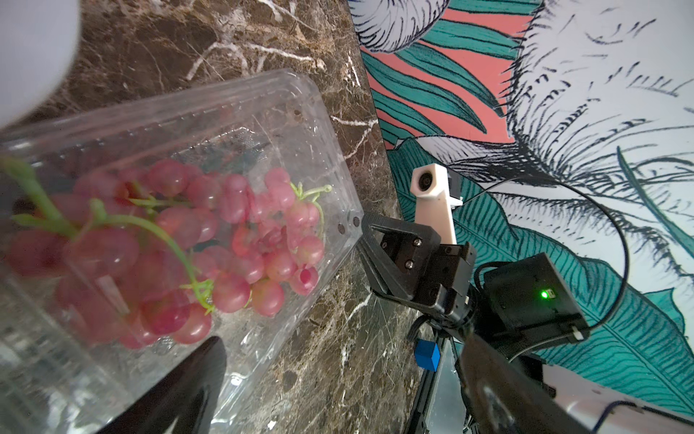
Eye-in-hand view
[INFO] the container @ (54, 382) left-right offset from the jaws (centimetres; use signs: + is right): -13.5
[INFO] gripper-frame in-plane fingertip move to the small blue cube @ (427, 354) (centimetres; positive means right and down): [+14.6, +29.8]
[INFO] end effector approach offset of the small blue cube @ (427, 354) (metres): 0.199
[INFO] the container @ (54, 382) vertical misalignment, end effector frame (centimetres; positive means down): +3.1
